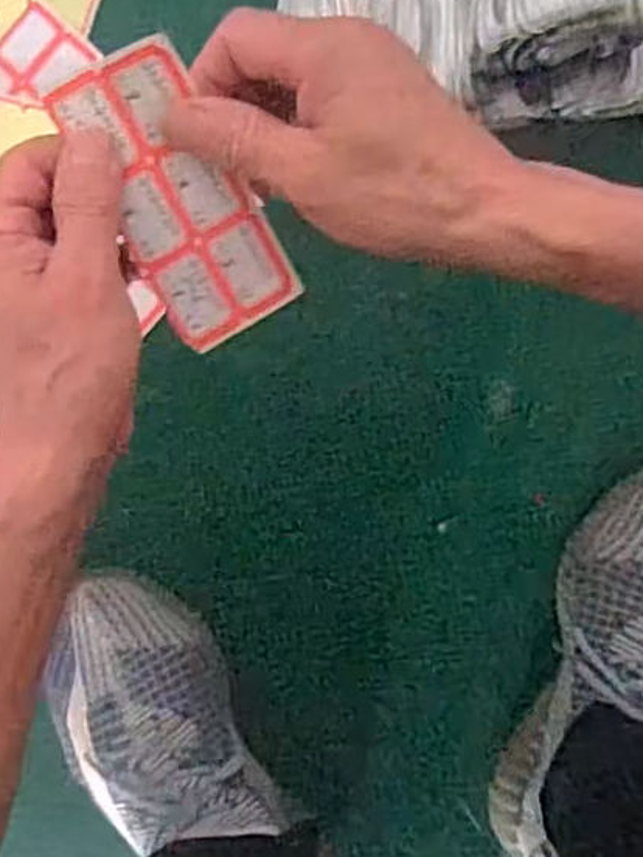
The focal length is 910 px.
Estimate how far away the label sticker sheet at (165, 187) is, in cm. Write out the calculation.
Edge pixels: (97, 64), (246, 330)
Actual span ≈ 11.8 cm
Apparent span = sqrt((246 - 97)^2 + (330 - 64)^2) = 305 px
Depth = focal length * actual span / apparent span = 910 * 11.8 / 305 = 35.2 cm
